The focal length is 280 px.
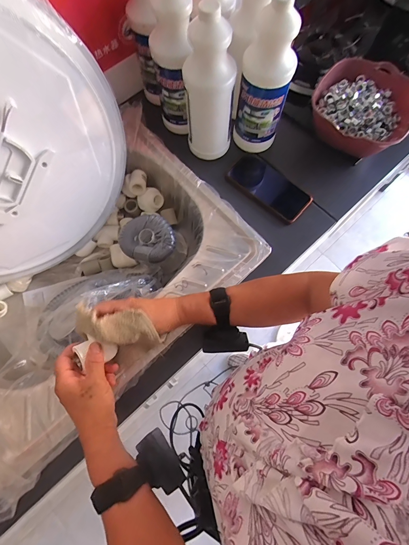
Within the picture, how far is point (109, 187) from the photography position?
0.558 metres

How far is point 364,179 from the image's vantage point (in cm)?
58.9

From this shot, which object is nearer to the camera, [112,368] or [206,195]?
[112,368]

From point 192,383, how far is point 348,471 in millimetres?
1113

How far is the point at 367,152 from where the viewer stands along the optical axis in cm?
51.7

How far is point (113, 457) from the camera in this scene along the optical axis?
12.71 inches

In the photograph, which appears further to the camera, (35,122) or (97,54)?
(97,54)

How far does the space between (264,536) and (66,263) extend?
60.5 centimetres

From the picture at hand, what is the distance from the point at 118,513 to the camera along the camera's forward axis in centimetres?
28.9

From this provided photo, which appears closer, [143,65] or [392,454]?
[392,454]

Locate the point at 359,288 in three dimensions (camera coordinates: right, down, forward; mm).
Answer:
(153, 16, 280)

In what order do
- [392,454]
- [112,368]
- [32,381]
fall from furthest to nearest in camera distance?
[32,381]
[112,368]
[392,454]

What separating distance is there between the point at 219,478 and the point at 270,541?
0.362ft

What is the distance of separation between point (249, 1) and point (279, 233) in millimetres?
359

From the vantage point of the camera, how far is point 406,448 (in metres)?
0.178

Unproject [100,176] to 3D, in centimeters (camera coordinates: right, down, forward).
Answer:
(-19.6, -18.0, 53.4)

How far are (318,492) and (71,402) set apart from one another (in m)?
0.283

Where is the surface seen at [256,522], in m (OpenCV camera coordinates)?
(0.042, 0.201, 0.228)

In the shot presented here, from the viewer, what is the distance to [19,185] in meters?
0.445

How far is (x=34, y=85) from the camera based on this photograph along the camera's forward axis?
1.305ft

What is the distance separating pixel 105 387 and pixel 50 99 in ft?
1.368

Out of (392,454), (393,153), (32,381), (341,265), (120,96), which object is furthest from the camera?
(341,265)

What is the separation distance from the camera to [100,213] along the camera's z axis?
0.580m
